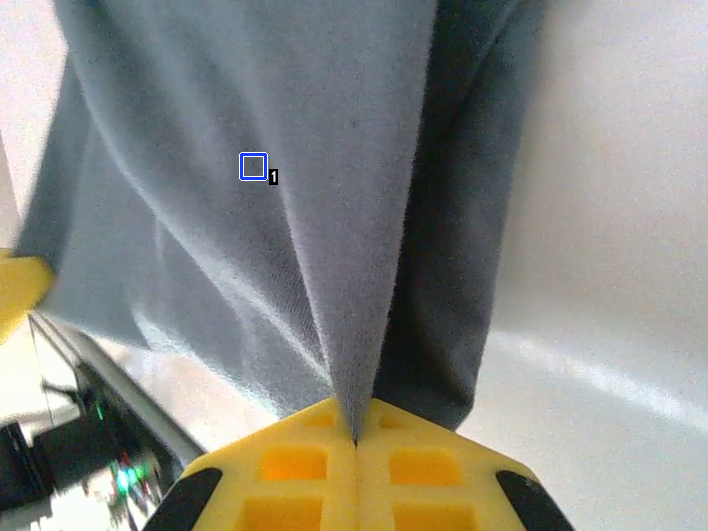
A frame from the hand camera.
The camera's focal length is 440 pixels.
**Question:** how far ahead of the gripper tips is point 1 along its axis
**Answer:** About 3.1 inches

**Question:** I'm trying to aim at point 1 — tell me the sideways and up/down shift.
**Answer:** 1.4 inches left, 1.4 inches up

